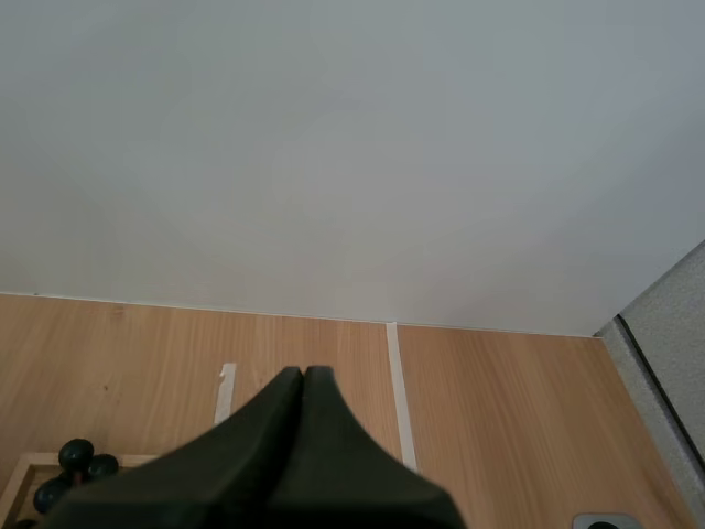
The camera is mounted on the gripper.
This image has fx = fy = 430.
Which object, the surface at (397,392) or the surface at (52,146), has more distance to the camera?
the surface at (397,392)

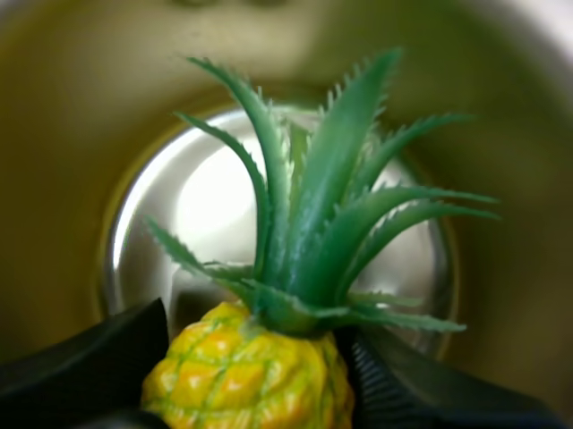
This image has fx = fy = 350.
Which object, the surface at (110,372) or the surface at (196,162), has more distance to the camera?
the surface at (196,162)

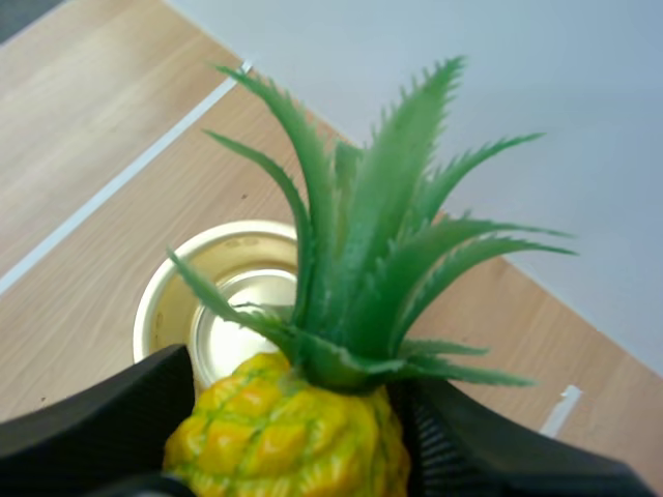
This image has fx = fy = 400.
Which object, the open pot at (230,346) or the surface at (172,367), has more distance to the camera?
the open pot at (230,346)

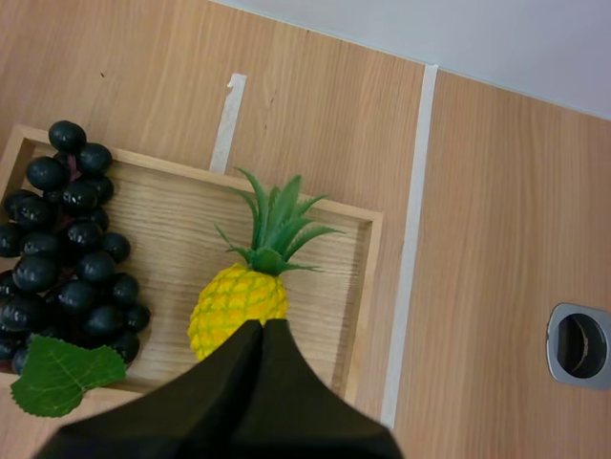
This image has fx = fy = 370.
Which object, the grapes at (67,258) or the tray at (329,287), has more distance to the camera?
the tray

